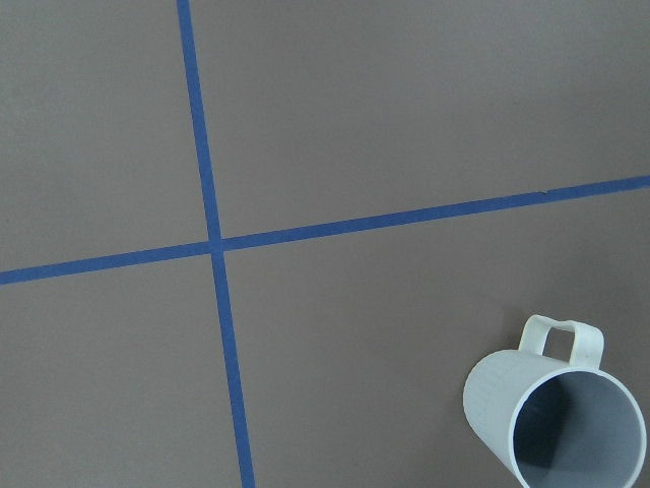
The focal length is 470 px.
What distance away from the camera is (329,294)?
0.37 meters

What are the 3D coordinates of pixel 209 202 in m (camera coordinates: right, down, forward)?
(-0.091, -0.035, 0.373)

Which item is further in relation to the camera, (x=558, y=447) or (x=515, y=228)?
(x=515, y=228)

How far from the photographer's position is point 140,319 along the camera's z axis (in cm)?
36.5

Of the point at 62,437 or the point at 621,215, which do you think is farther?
the point at 621,215

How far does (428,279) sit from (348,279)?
2.47 inches

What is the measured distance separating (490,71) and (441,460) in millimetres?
312

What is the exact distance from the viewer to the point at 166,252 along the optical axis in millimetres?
369

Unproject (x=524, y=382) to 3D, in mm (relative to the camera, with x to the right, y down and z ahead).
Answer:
(121, 83, 287)

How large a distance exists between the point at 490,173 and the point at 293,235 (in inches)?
6.54

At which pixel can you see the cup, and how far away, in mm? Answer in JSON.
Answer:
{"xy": [554, 417], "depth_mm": 353}

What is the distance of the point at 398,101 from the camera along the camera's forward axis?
38.3cm

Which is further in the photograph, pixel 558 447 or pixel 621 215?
pixel 621 215

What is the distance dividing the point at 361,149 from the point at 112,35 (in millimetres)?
221

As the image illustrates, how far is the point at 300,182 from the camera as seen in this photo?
37.6 centimetres

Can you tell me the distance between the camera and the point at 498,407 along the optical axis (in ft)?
0.97

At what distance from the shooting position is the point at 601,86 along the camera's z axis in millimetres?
388

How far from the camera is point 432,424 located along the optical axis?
0.37 meters
